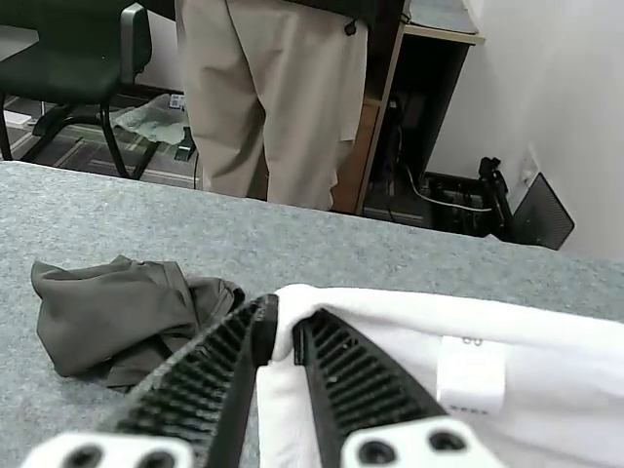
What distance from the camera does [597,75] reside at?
3.435ft

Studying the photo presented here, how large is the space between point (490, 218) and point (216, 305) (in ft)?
4.162

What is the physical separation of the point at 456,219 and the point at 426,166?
0.835 ft

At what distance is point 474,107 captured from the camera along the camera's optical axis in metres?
1.481

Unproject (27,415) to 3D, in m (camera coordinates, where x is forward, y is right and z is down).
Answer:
(0.405, -0.250, 0.170)

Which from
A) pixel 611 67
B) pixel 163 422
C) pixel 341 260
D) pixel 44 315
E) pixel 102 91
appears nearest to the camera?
pixel 163 422

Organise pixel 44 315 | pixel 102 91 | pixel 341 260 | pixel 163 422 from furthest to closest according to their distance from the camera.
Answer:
pixel 102 91, pixel 341 260, pixel 44 315, pixel 163 422

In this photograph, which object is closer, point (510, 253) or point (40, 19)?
point (510, 253)

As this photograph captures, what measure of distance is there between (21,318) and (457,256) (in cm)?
51.4

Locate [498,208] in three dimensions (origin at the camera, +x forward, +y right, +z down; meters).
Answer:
(1.447, 0.644, -0.070)

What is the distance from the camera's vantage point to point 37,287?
445 mm

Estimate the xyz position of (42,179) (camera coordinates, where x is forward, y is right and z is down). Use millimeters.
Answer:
(676, -392, -75)

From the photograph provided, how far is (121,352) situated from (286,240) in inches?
9.47

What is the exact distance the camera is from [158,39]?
5.596ft

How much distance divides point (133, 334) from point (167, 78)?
1.598 metres

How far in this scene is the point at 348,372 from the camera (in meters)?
0.095

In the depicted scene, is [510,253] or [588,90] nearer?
[510,253]

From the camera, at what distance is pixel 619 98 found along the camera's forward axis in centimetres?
98.4

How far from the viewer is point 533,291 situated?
1.722ft

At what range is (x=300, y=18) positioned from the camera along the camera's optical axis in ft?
2.217

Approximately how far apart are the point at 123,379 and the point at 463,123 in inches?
55.55

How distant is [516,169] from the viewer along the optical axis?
1.416 meters
